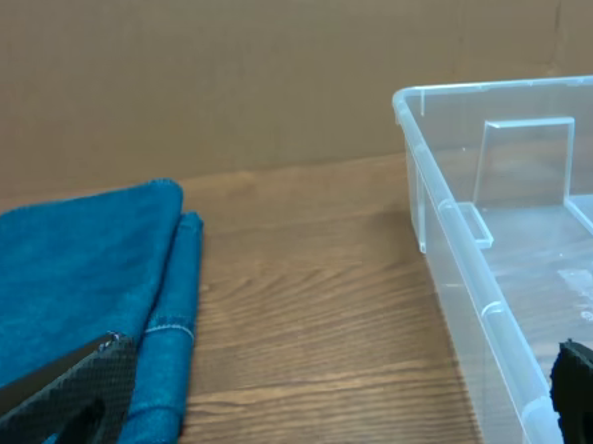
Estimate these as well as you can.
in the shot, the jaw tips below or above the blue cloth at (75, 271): Below.
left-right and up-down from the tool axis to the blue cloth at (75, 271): 21.3 cm to the left, 12.7 cm down.
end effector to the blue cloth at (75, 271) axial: 21.4 cm.
